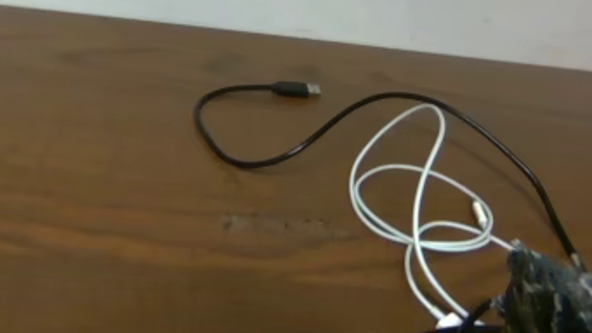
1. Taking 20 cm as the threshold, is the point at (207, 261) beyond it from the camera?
yep
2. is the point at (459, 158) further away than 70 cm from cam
nope
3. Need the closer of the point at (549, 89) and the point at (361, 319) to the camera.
point at (361, 319)
